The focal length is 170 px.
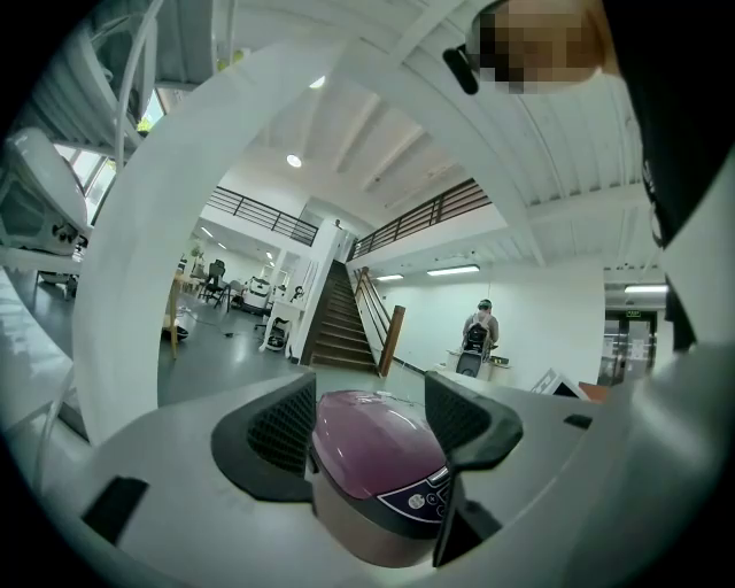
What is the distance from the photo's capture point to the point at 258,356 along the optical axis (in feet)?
6.324

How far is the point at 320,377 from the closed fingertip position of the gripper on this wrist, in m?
2.270

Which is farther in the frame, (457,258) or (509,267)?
(457,258)

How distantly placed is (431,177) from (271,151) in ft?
20.238

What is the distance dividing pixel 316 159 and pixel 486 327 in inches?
308.73

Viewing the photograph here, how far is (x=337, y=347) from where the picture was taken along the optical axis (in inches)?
112.32

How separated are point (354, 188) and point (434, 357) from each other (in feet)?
23.369

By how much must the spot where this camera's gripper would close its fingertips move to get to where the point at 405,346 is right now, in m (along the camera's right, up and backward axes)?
(0.868, -1.389, -4.225)

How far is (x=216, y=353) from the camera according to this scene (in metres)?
1.482

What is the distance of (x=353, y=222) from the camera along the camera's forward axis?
720.9 cm

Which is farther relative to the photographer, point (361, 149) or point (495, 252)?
point (361, 149)

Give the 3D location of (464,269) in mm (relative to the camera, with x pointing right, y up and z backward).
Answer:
(1706, 400, -2970)

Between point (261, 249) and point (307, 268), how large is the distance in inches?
131.36

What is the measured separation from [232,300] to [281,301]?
3.384m

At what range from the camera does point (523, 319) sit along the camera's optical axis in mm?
2250

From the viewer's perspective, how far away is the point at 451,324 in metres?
3.425

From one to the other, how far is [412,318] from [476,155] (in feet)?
12.673

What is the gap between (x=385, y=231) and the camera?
4.881 metres

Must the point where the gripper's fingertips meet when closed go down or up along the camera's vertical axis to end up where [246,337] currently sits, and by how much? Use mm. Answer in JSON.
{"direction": "down", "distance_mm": 705}

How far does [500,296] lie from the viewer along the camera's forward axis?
107.12 inches

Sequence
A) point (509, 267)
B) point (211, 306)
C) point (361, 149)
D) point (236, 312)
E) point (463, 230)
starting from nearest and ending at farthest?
point (463, 230), point (509, 267), point (211, 306), point (236, 312), point (361, 149)

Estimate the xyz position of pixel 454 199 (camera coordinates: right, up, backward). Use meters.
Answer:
(1.636, 1.835, -3.037)

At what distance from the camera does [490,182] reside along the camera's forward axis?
127.2 centimetres

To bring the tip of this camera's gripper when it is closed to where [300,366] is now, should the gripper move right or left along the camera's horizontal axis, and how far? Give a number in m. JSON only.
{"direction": "left", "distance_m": 0.974}

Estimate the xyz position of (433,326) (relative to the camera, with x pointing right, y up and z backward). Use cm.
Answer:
(141.5, -83.0, -382.9)

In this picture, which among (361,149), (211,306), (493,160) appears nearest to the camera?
(493,160)

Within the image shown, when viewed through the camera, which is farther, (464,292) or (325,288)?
(464,292)
